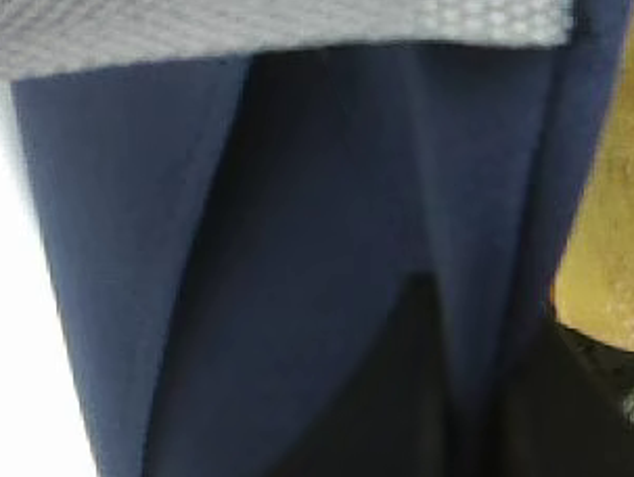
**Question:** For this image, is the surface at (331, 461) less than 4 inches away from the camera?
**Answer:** yes

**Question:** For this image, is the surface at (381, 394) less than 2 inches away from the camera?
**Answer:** no

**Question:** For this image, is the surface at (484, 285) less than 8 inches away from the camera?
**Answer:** yes

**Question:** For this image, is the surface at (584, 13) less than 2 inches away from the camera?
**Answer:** no

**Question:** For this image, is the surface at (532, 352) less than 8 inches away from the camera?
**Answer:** yes

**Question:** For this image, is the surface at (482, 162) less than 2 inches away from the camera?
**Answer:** no

